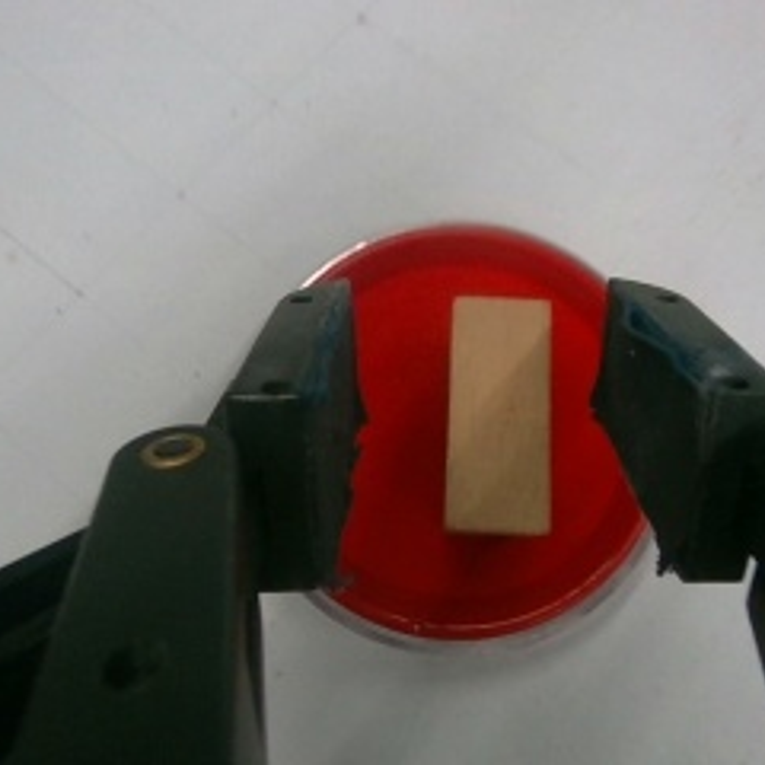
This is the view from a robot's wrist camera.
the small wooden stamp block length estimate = 36 mm.
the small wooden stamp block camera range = 103 mm.
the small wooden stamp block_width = 15 mm.
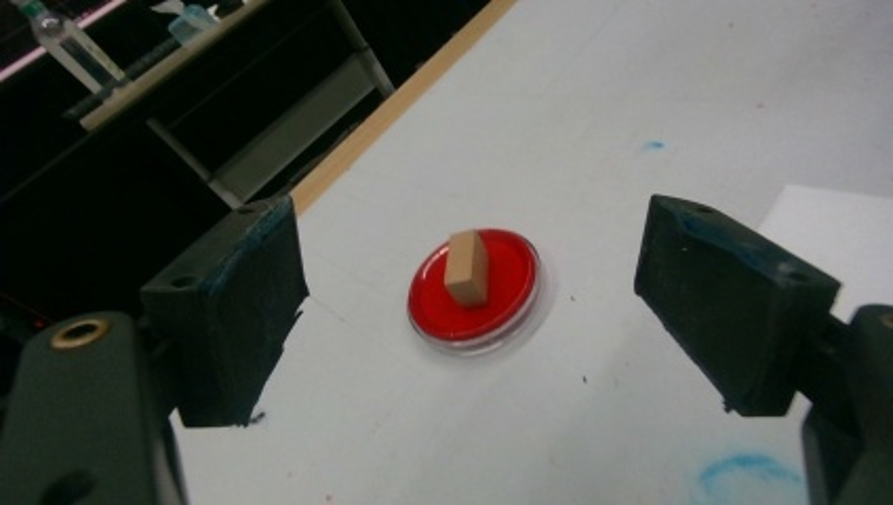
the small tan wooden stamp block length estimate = 39 mm.
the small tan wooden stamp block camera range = 231 mm.
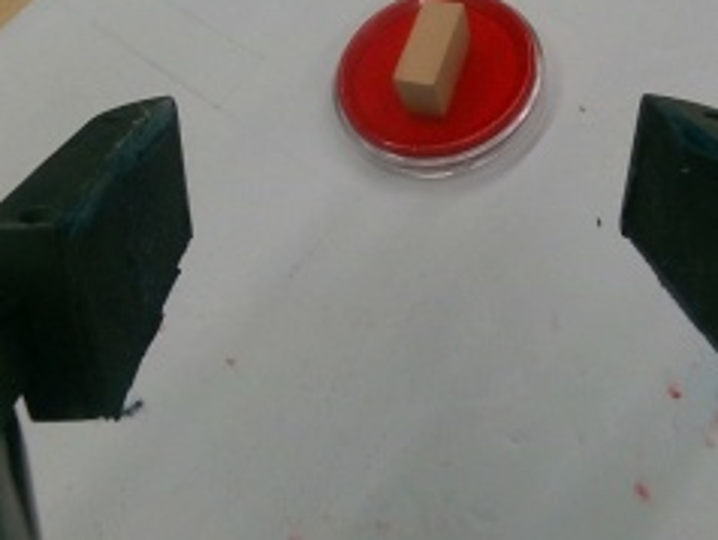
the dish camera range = 239 mm.
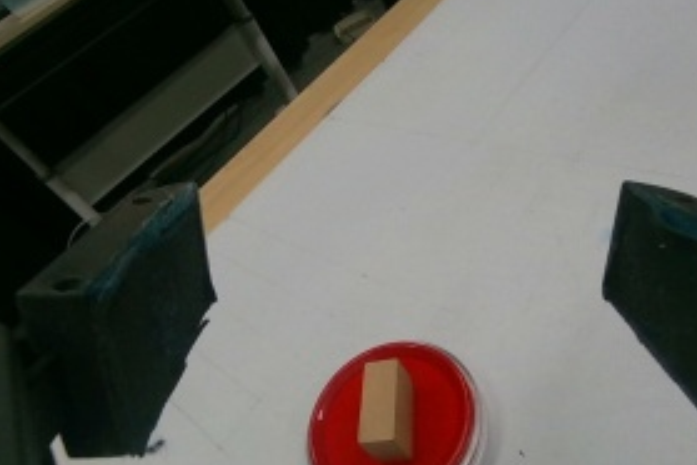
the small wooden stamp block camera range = 211 mm.
